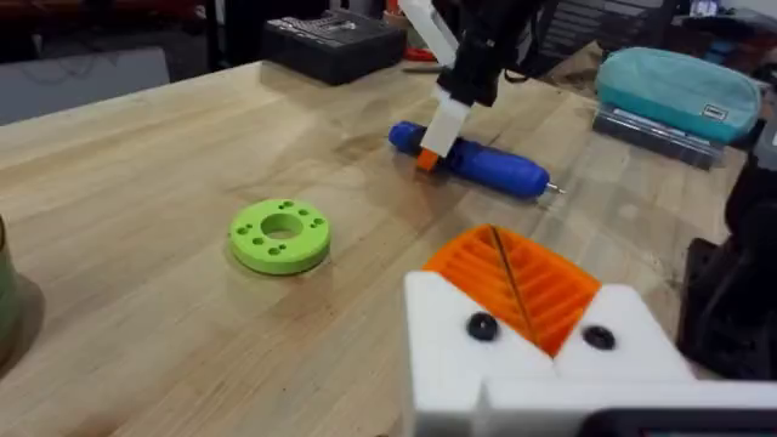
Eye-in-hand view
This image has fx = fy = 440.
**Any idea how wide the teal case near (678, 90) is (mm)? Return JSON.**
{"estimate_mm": 114}

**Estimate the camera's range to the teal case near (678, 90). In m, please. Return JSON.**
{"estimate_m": 0.699}

